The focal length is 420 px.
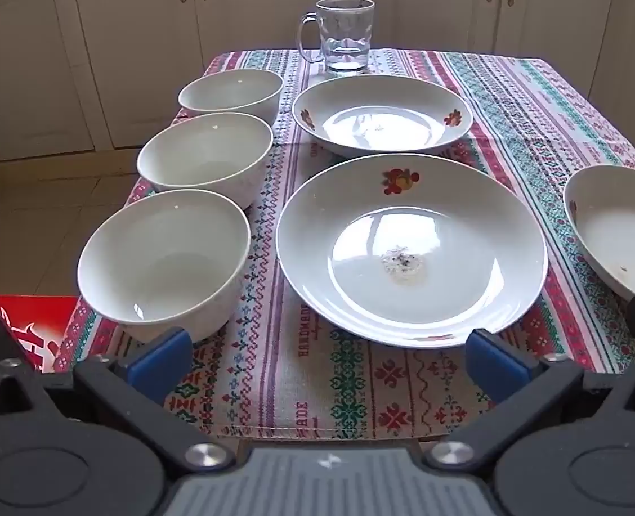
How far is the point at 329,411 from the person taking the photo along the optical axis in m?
0.219

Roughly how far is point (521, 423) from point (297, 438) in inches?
6.52

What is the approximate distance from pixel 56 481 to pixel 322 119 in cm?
42.2

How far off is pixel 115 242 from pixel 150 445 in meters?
0.223

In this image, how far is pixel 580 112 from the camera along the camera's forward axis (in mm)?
458

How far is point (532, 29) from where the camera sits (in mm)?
957

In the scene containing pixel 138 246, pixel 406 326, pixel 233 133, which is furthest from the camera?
pixel 233 133

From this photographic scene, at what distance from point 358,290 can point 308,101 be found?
0.246 m

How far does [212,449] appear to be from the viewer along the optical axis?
6.3cm

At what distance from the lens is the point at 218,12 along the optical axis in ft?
3.196

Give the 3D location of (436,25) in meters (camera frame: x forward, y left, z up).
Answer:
(0.987, -0.324, 0.634)

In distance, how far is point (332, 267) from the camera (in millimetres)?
282

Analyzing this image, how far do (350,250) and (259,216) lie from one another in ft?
0.282

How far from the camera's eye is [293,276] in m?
0.249

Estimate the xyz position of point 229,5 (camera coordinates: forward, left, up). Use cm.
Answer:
(96.3, 24.2, 67.2)

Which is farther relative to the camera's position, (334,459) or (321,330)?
(321,330)

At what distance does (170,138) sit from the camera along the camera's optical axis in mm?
342

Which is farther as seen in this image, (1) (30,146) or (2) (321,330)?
(1) (30,146)

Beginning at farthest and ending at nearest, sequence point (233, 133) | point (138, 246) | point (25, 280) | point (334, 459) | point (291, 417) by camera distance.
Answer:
point (25, 280)
point (233, 133)
point (138, 246)
point (291, 417)
point (334, 459)

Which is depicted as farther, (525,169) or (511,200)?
(525,169)

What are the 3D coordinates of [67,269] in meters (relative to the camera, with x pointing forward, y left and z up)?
(1.065, 0.727, -0.042)

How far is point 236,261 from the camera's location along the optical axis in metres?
0.257

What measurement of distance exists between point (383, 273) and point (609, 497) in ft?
0.783
